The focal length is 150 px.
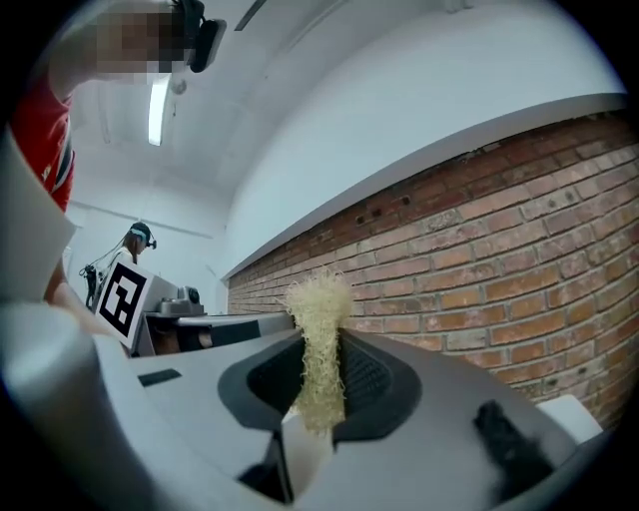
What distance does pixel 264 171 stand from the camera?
56.57 inches

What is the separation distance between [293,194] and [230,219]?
2.19 meters

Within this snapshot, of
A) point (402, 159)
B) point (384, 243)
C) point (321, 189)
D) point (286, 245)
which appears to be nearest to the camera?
point (402, 159)

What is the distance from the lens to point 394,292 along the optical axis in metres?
0.47

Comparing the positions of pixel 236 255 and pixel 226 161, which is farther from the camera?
pixel 226 161

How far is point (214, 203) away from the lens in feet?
8.13

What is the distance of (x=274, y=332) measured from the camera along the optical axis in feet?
0.41

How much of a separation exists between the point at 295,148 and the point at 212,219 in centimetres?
230.3

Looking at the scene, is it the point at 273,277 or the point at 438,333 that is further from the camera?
the point at 273,277

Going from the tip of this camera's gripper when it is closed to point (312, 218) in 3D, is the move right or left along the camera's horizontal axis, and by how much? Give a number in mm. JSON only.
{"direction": "left", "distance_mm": 40}

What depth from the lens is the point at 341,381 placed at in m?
0.09

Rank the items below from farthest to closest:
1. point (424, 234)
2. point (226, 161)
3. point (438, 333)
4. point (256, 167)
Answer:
point (226, 161), point (256, 167), point (424, 234), point (438, 333)

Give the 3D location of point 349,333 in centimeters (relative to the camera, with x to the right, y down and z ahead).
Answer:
(1.9, 5.4, 9.6)

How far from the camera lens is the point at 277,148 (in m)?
1.33

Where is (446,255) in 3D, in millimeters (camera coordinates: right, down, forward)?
(366, 1, 371)

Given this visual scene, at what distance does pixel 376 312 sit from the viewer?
493mm

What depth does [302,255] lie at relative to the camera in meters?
0.88

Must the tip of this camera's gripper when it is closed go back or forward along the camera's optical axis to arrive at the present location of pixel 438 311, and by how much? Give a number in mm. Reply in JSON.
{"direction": "forward", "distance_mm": 250}

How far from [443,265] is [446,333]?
196 millimetres

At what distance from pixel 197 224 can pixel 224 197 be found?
82.1cm

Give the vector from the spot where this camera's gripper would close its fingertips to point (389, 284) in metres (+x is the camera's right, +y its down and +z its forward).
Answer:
(0.237, 0.047, 0.377)

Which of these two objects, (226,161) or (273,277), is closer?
(273,277)

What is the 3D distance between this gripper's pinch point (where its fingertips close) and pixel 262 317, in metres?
0.05

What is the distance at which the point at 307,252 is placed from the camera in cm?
84.8

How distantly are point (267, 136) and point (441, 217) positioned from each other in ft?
7.97

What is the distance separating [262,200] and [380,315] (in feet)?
4.10

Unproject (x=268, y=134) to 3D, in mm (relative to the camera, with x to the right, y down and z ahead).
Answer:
(-774, -1742, 1759)
